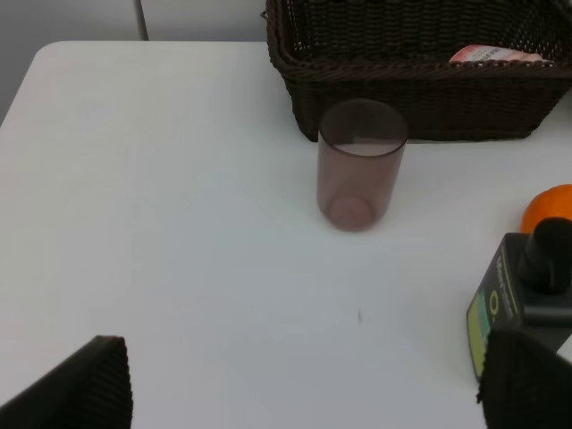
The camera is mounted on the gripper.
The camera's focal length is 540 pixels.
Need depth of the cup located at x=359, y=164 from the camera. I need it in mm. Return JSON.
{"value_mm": 398}
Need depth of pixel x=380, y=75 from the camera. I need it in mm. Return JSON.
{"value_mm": 454}
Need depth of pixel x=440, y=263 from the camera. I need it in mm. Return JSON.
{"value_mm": 453}
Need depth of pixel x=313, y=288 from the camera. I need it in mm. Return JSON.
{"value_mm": 434}
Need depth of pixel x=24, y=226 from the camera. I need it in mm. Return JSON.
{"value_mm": 468}
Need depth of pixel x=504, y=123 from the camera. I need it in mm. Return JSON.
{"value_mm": 527}
